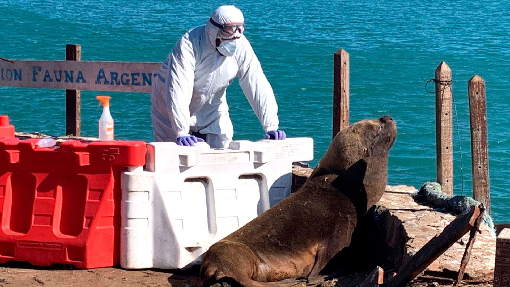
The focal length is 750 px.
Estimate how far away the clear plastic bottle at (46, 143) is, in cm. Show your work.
Edges: (37, 143), (56, 143)
Actual span ≈ 16.3 cm
Span in the image = 56 − 37 = 19 px
Distance = focal length × actual span ÷ span in the image = 750 × 16.3 ÷ 19 = 643.4 cm
